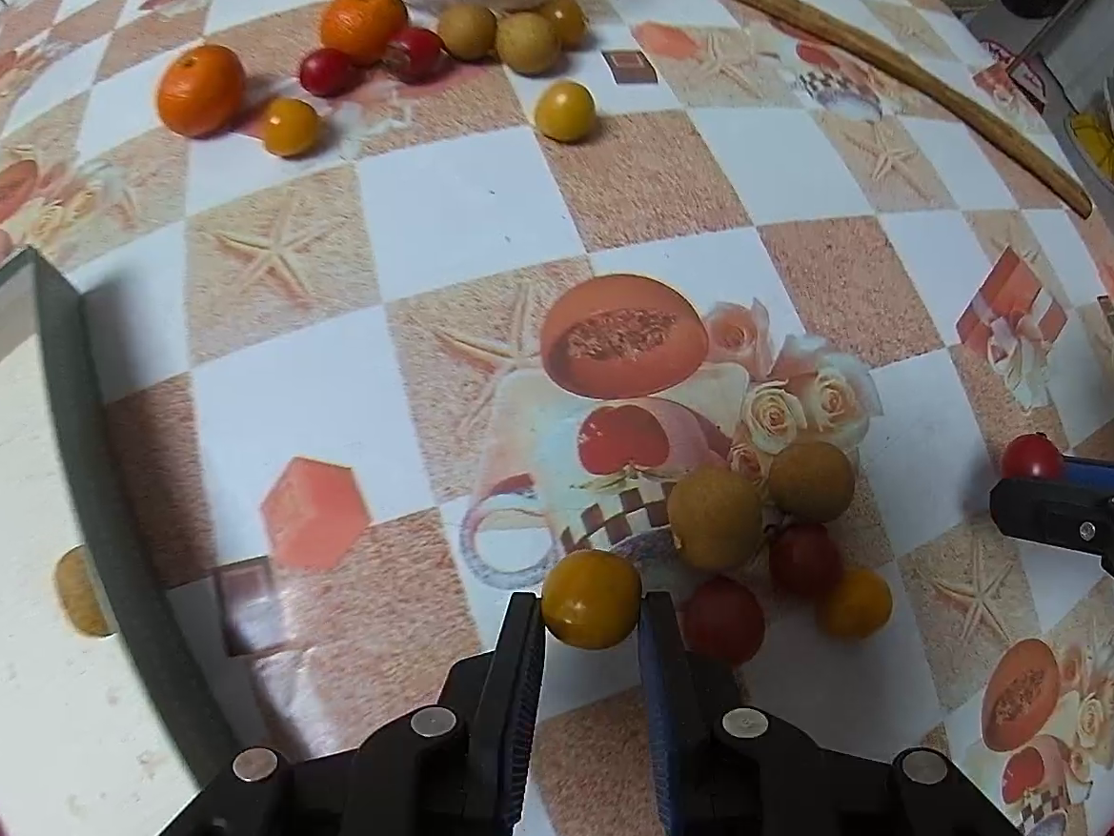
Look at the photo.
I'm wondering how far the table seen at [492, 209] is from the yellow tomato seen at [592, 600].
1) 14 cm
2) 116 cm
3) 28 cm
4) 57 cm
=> 1
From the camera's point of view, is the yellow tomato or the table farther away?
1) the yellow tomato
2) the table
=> 2
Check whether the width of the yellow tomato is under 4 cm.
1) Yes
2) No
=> 1
